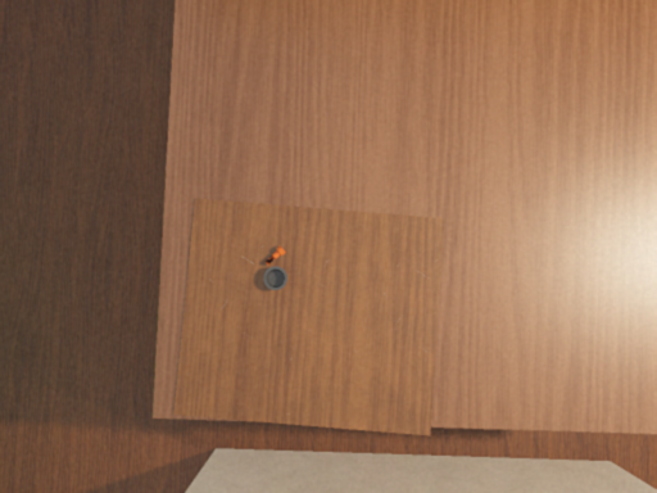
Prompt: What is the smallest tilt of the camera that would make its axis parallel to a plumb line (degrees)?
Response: About 4 deg.

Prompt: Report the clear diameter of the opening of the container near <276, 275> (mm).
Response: About 31 mm.

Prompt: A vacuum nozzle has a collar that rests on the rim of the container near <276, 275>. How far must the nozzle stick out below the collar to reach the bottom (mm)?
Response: About 15 mm.

